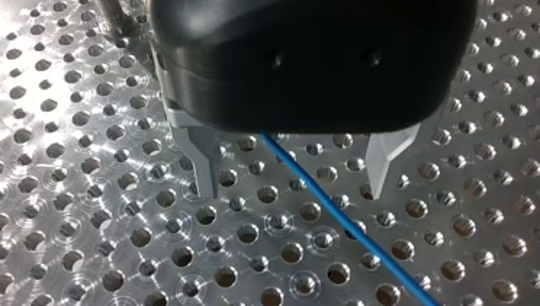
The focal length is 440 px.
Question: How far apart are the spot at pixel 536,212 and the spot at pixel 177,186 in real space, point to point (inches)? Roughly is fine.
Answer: I get 6 in.

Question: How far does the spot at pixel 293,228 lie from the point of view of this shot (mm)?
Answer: 187 mm or so.

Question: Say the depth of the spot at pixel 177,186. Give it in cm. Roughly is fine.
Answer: Around 20 cm.

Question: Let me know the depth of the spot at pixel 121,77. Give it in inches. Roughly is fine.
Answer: About 9 in.

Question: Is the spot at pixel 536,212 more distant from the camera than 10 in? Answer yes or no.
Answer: No.

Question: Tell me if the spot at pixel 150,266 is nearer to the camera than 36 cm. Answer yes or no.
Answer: Yes.

